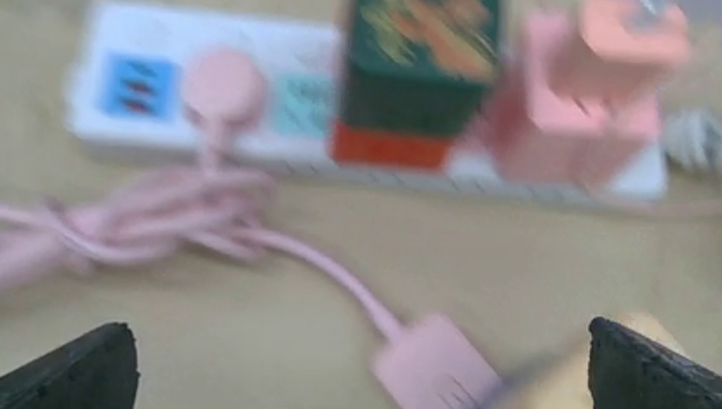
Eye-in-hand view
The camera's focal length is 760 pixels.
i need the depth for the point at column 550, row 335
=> 38.2 cm
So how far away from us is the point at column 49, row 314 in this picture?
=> 36.4 cm
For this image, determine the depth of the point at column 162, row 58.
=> 38.3 cm
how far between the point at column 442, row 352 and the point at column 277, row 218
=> 11.0 cm
